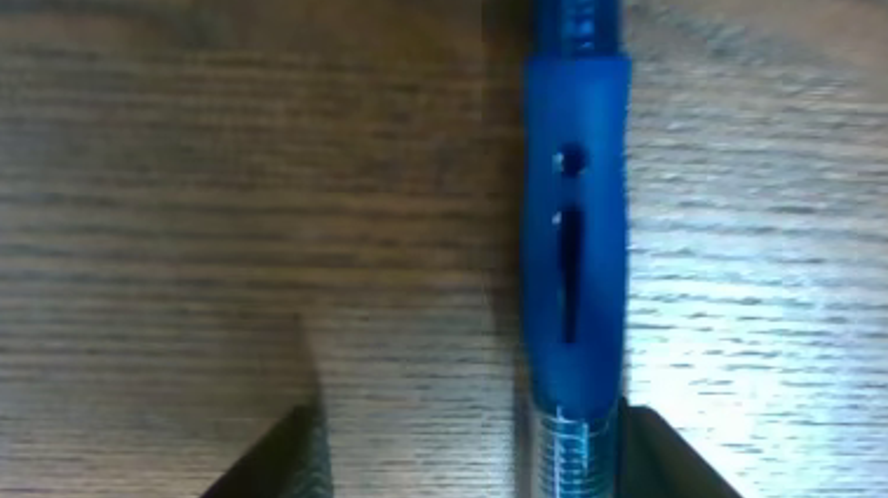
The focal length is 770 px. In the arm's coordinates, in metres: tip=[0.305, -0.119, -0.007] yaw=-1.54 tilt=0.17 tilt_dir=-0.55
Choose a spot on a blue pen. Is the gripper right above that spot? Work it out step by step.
Blue pen: pixel (579, 66)
Where the gripper would land: (470, 422)
Error right in the image ≈ 0.010 m
Error up in the image ≈ 0.048 m
Image right, in the arm's axes = (cos(yaw), sin(yaw)) = (cos(-1.54), sin(-1.54)) = (0.031, -1.000)
Image up, in the arm's axes = (-sin(yaw), cos(yaw)) = (1.000, 0.031)
Move = error right * image right + error up * image up = 0.010 * (0.031, -1.000) + 0.048 * (1.000, 0.031) = (0.048, -0.009) m
New position = tip + move = (0.305, -0.119) + (0.048, -0.009) = (0.353, -0.128) m
Length of the move = sqrt(0.048^2 + (-0.009)^2) = 0.049 m
Lined up (within 0.02 m)? 0.049 >= 0.02, so no
